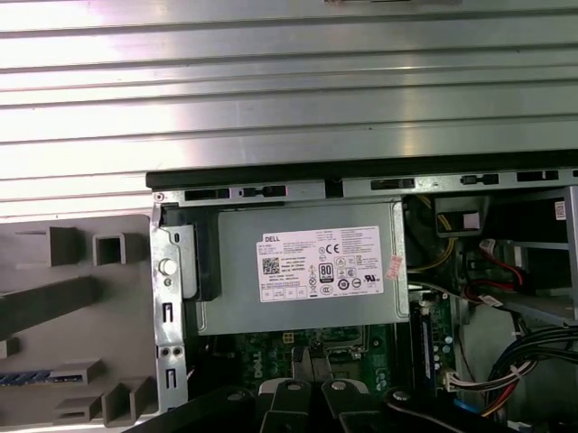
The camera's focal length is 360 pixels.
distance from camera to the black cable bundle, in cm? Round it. ~31 centimeters
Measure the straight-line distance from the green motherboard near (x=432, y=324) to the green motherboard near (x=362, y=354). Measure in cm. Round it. ~8 centimeters
